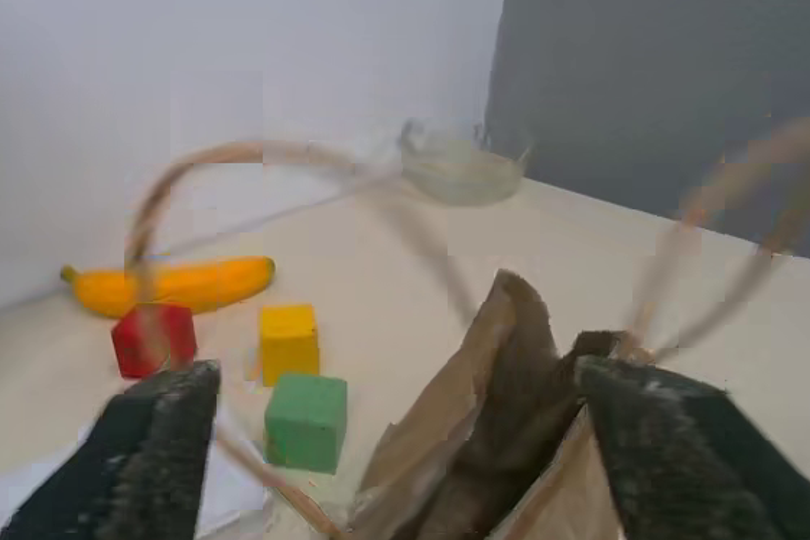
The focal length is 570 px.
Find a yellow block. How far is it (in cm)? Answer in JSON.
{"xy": [289, 350], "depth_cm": 38.9}
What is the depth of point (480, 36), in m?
0.787
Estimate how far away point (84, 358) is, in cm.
44.1
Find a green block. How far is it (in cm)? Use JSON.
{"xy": [305, 415], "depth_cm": 31.9}
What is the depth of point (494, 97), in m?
0.841
